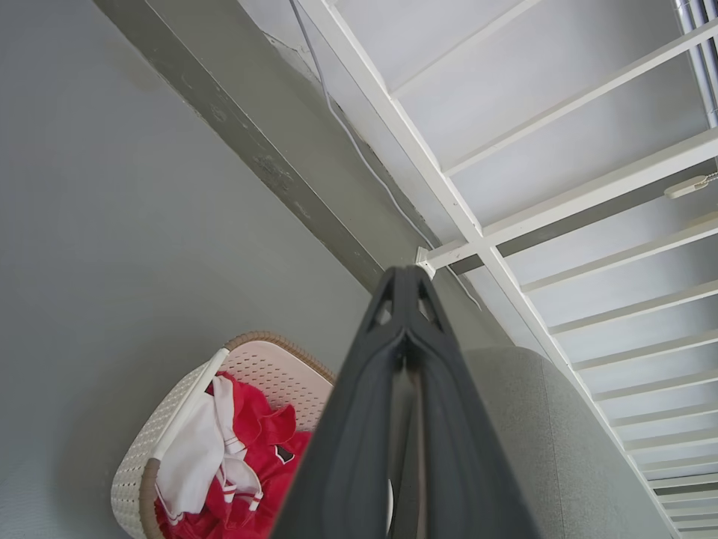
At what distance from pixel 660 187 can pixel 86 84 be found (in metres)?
1.155

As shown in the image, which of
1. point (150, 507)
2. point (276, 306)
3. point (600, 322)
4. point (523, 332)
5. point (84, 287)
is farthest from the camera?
point (523, 332)

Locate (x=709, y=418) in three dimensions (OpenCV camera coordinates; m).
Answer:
(1.195, 0.515, 1.119)

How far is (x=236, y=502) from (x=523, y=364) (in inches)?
19.74

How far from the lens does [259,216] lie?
0.678 m

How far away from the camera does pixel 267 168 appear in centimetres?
69.0

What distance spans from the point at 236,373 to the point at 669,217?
3.579 ft

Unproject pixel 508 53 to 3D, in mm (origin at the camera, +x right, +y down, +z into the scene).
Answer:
(342, -496, 788)

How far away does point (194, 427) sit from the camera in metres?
0.429

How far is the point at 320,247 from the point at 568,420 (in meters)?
0.556

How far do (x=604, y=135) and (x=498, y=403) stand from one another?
0.724 meters

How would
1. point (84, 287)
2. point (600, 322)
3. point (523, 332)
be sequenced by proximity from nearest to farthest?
point (84, 287)
point (600, 322)
point (523, 332)

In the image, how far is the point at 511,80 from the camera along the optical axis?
82.5cm

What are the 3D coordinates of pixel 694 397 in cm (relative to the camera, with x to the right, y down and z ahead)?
(111.3, 43.1, 110.0)

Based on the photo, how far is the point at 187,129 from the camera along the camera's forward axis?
62.1 centimetres

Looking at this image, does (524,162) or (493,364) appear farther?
(524,162)

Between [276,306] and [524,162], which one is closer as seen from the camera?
[276,306]

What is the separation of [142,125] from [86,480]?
46.9 cm

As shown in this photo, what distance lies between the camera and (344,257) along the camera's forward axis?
79.3 cm

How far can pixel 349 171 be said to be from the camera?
831mm

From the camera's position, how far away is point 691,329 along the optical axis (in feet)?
3.331

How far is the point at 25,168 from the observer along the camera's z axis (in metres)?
0.429

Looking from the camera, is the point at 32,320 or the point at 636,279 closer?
the point at 32,320
